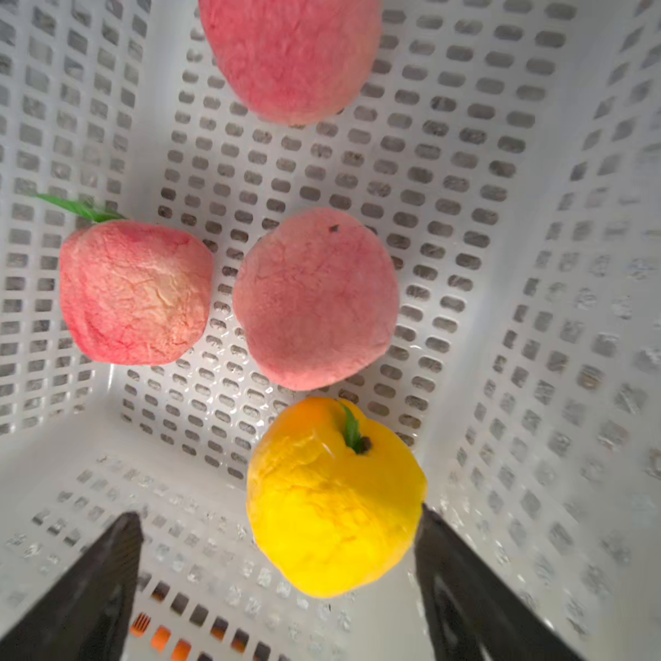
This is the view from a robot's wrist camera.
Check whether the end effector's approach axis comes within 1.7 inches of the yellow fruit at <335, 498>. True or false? True.
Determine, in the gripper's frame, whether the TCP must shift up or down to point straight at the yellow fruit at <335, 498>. Down.
